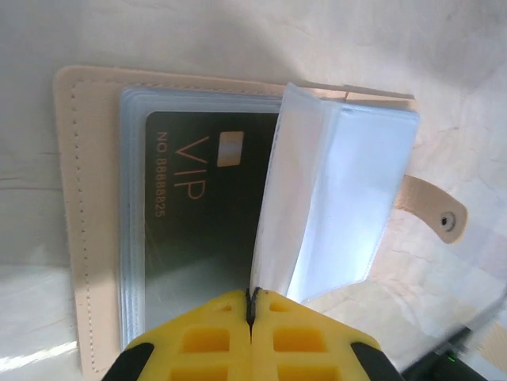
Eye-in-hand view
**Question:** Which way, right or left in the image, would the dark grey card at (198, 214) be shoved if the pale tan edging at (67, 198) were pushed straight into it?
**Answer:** right

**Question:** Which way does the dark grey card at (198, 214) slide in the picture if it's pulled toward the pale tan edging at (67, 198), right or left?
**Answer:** left

